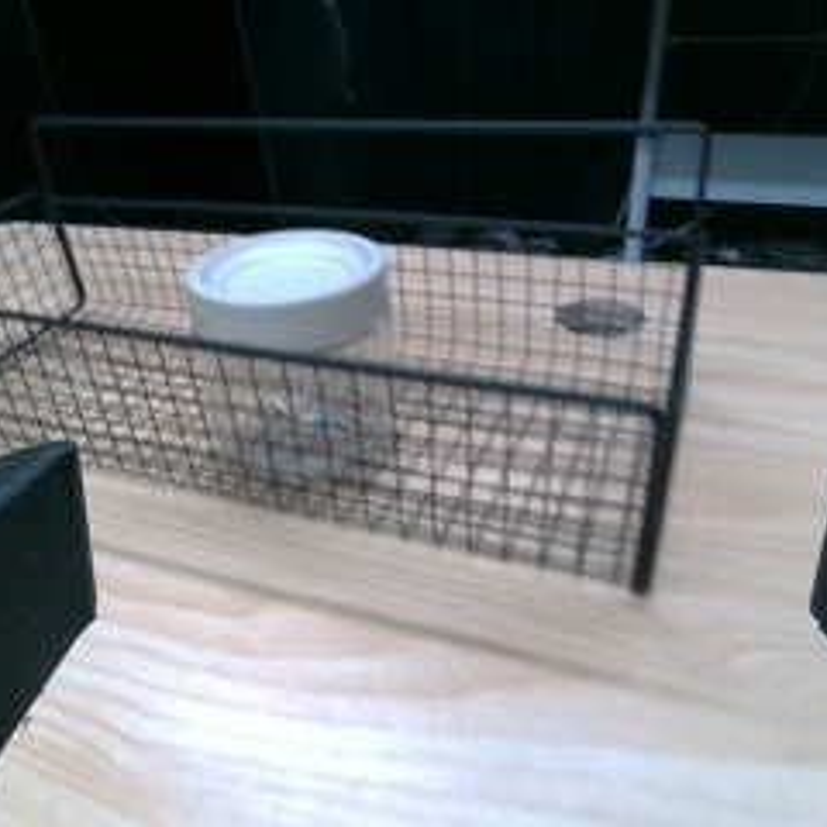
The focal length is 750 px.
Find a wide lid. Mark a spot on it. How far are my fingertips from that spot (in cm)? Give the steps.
Where the fingertips would meet: pixel (439, 471), depth ~ 11.2 cm
Wide lid: pixel (287, 287), depth ~ 28.7 cm
Forward = object depth - fingertip depth = 28.7 - 11.2 = 17.5 cm
Right of the fingertips ~ -4.4 cm
Down from the fingertips ~ -5.7 cm
Distance = sqrt(forward**2 + right**2 + down**2) = sqrt(17.5**2 + (-4.4)**2 + (-5.7)**2) = 18.9 cm
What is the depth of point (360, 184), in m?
1.676
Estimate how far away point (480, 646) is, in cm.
24.0
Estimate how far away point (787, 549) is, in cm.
26.2
